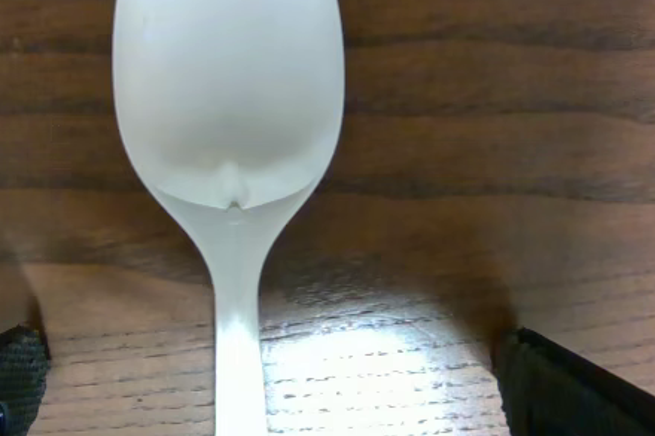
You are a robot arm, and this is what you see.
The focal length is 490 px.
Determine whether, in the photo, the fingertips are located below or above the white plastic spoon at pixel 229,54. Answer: below
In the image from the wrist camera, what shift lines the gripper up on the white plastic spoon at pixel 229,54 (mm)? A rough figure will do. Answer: left 5; up 57
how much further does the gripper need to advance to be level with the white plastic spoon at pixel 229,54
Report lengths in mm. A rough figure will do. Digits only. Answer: 6
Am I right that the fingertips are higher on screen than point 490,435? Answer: yes
